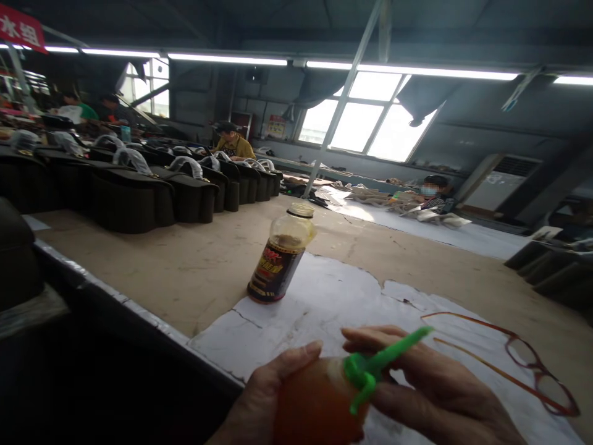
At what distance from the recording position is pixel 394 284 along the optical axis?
0.481m

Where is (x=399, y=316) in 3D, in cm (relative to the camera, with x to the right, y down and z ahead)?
(19.2, 23.4, 37.6)

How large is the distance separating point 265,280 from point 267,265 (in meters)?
0.037

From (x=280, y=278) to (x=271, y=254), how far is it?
55 millimetres

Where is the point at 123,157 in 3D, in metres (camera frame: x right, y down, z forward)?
(-0.435, -0.216, 0.485)

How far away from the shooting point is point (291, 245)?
0.282 metres

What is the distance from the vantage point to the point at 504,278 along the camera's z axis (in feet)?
2.195

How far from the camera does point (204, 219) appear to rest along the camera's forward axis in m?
0.591

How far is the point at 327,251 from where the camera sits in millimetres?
593

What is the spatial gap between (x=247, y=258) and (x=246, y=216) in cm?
29.8

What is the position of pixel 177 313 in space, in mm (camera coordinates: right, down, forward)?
(-166, 170, 271)

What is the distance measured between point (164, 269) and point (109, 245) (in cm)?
15.0

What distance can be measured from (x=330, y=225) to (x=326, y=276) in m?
0.383

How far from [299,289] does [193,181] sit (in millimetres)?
452

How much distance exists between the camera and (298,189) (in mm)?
1149

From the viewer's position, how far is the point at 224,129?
208.3 centimetres

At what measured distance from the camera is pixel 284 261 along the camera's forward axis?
11.56 inches

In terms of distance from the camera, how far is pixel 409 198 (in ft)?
5.718
